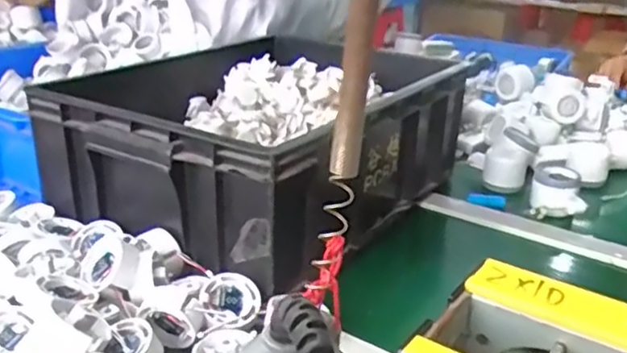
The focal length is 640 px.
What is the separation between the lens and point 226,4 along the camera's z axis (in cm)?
102.9

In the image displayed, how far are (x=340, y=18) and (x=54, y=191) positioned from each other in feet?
2.580

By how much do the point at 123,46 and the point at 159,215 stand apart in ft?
1.384

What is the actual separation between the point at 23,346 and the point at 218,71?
53.5 centimetres

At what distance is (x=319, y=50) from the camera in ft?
3.372

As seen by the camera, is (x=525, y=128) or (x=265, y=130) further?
(x=525, y=128)

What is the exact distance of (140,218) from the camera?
0.771m

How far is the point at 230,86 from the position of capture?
3.063 feet

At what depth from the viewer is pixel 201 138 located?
581 mm

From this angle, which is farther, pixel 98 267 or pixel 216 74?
pixel 216 74

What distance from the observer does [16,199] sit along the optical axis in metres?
0.774

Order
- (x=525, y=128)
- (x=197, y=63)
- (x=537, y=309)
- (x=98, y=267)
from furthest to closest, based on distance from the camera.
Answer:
1. (x=525, y=128)
2. (x=197, y=63)
3. (x=98, y=267)
4. (x=537, y=309)

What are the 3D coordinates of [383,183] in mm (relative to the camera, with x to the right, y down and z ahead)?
(84, 8, 763)

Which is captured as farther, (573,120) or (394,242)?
(573,120)

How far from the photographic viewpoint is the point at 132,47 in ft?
3.457

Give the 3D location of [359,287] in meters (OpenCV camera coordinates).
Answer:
(0.056, 0.134, 0.771)

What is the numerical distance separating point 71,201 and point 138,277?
0.638ft

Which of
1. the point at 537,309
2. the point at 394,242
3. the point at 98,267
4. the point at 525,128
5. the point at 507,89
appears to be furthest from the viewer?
the point at 507,89

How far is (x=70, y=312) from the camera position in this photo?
0.497 m

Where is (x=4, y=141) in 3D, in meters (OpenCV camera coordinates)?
(-0.387, -0.044, 0.795)

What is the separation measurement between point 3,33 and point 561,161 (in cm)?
115.2

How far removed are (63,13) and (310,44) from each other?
0.422 metres

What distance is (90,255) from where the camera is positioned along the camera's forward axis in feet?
1.984
